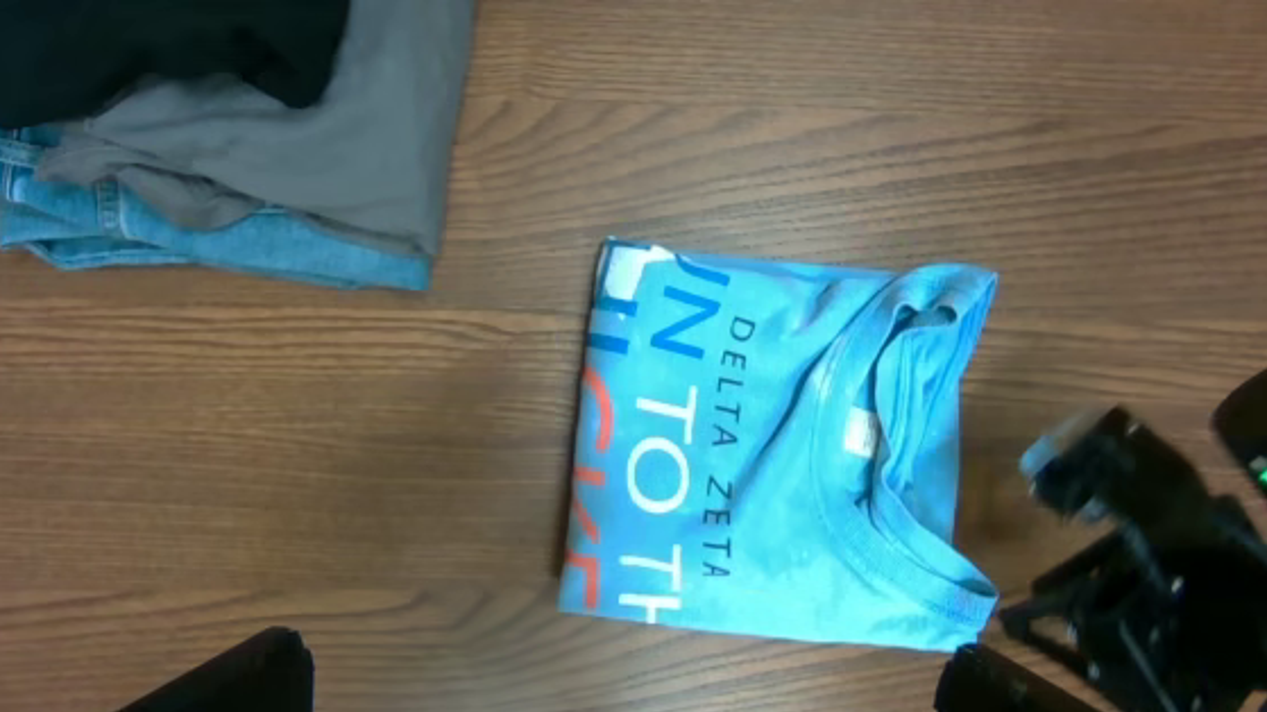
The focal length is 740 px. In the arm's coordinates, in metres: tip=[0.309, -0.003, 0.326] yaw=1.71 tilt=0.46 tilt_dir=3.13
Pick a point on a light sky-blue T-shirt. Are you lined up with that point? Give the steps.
Light sky-blue T-shirt: pixel (767, 461)
Where the gripper would land: (587, 474)
Error right in the image ≈ 0.096 m
Error up in the image ≈ 0.007 m
Image right, in the arm's axes = (cos(yaw), sin(yaw)) = (cos(1.71), sin(1.71)) = (-0.139, 0.990)
Image up, in the arm's axes = (-sin(yaw), cos(yaw)) = (-0.990, -0.139)
Move = error right · image right + error up · image up = 0.096 · (-0.139, 0.990) + 0.007 · (-0.990, -0.139) = (-0.020, 0.094) m
New position = tip + move = (0.309, -0.003) + (-0.020, 0.094) = (0.289, 0.091) m
Distance to move = √((-0.020)² + 0.094²) = 0.096 m
Lined up (within 0.02 m)? 0.096 ≥ 0.02, so no
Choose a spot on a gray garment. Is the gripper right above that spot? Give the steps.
Gray garment: pixel (198, 143)
Where the gripper would land: (587, 474)
Error right in the image ≈ -0.183 m
Error up in the image ≈ 0.157 m
Image right, in the arm's axes = (cos(yaw), sin(yaw)) = (cos(1.71), sin(1.71)) = (-0.139, 0.990)
Image up, in the arm's axes = (-sin(yaw), cos(yaw)) = (-0.990, -0.139)
Move = error right · image right + error up · image up = -0.183 · (-0.139, 0.990) + 0.157 · (-0.990, -0.139) = (-0.130, -0.203) m
New position = tip + move = (0.309, -0.003) + (-0.130, -0.203) = (0.179, -0.206) m
Distance to move = √((-0.130)² + (-0.203)²) = 0.241 m
Lined up (within 0.02 m)? 0.241 ≥ 0.02, so no
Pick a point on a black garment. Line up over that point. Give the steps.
Black garment: pixel (35, 60)
Where the gripper would land: (587, 474)
Error right in the image ≈ -0.231 m
Error up in the image ≈ 0.177 m
Image right, in the arm's axes = (cos(yaw), sin(yaw)) = (cos(1.71), sin(1.71)) = (-0.139, 0.990)
Image up, in the arm's axes = (-sin(yaw), cos(yaw)) = (-0.990, -0.139)
Move = error right · image right + error up · image up = -0.231 · (-0.139, 0.990) + 0.177 · (-0.990, -0.139) = (-0.143, -0.253) m
New position = tip + move = (0.309, -0.003) + (-0.143, -0.253) = (0.166, -0.256) m
Distance to move = √((-0.143)² + (-0.253)²) = 0.291 m
Lined up to begin with (within 0.02 m)? 0.291 ≥ 0.02, so no
